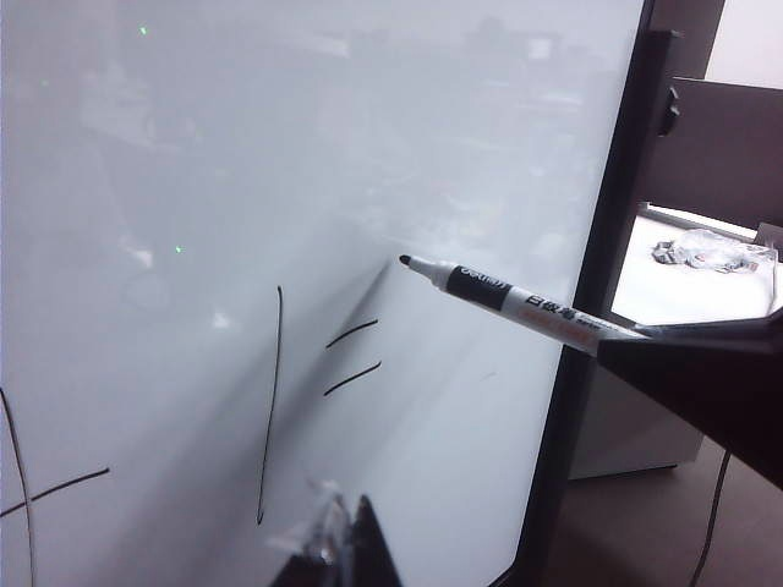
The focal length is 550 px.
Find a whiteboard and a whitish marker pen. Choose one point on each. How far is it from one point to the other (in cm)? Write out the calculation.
Whiteboard: at (215, 162), depth ≈ 19.9 cm
Whitish marker pen: at (578, 329), depth ≈ 22.9 cm
Offset in the image plane ≈ 15.2 cm
Depth offset = 22.9 − 19.9 = 3.0 cm
Straight-line distance = √(offset in the image plane² + depth offset²) = √(15.2² + 3.0²) = 15.5 cm
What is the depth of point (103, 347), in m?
0.20
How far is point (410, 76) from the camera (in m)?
0.25
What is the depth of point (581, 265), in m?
0.43
